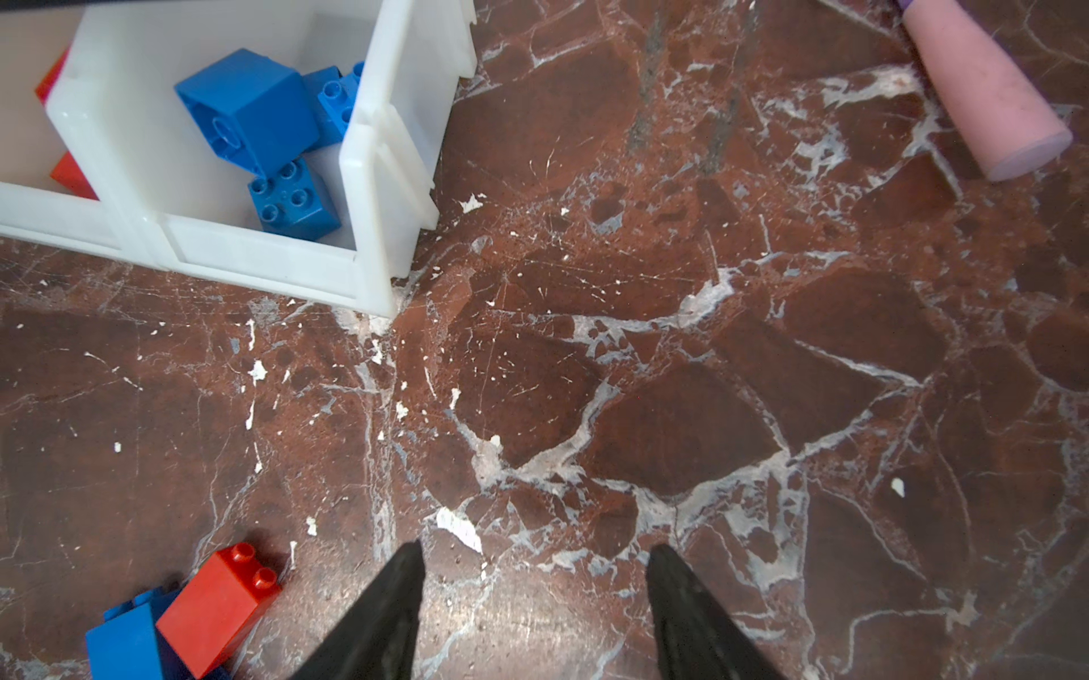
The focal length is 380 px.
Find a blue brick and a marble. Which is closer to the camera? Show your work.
Blue brick: at (244, 97), depth ≈ 16.8 cm
Marble: at (739, 338), depth ≈ 19.1 cm
Comparison: 16.8 < 19.1
Answer: blue brick
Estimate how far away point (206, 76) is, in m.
0.173
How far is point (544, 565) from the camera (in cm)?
17.9
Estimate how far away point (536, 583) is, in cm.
17.8
